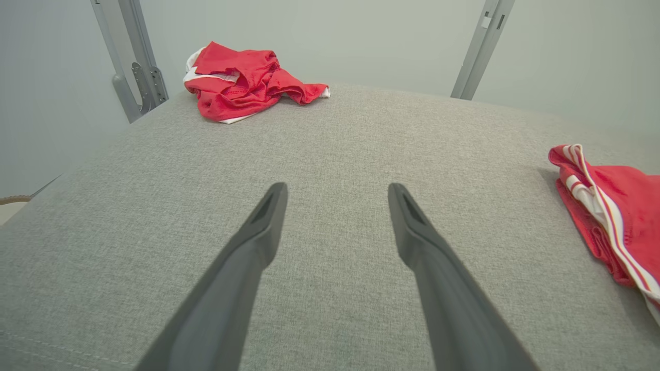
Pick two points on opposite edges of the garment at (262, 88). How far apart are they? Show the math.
Physical size ≈ 18.6 cm
Edges: (184, 77), (316, 97)
Size in the image = sqrt((316 - 184)^2 + (97 - 77)^2) = 134 px
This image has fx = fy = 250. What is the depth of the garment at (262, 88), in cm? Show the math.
Depth = focal length * physical size / size in the image = 250 * 18.6 / 134 = 34.7 cm
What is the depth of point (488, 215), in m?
0.223
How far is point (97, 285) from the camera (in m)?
0.156
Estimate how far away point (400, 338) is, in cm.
15.2
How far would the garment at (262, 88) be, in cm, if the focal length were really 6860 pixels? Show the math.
Depth = focal length * physical size / size in the image = 6860 * 18.6 / 134 = 952.2 cm
